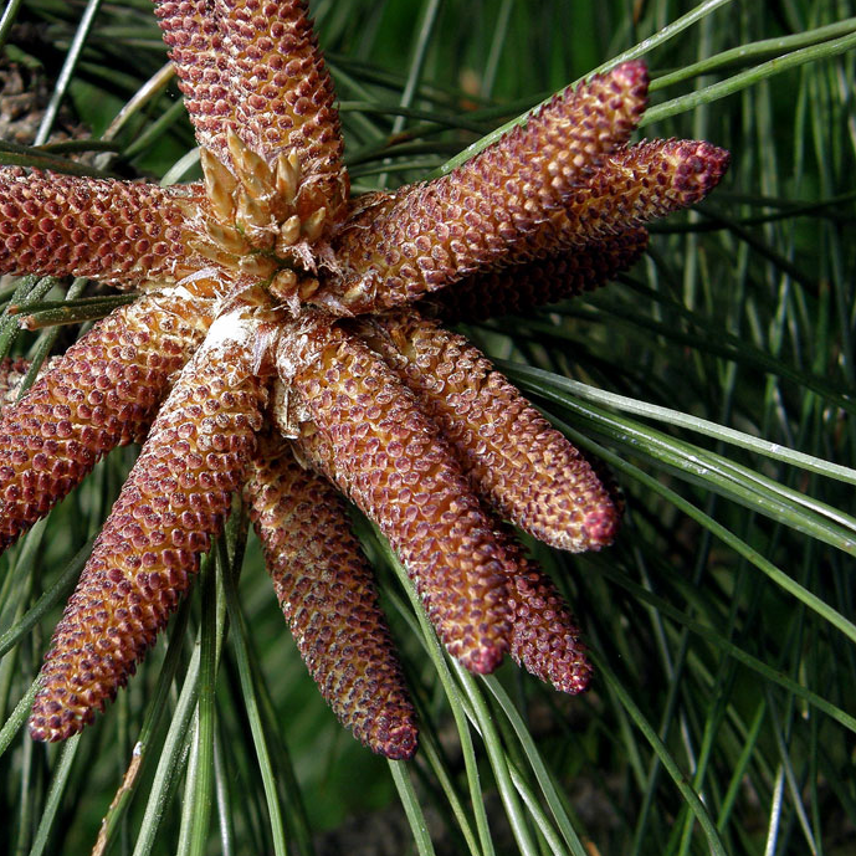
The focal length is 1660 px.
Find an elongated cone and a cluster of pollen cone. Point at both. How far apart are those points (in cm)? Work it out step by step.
Elongated cone: at (155, 529), depth ≈ 11.5 cm
Cluster of pollen cone: at (287, 347), depth ≈ 12.3 cm
Difference across the image ≈ 1.5 cm
Depth difference = 12.3 − 11.5 = 0.8 cm
Straight-line distance = √(difference across the image² + depth difference²) = √(1.5² + 0.8²) = 1.7 cm
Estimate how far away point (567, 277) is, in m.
0.131
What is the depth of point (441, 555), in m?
0.111
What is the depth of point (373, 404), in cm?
11.7
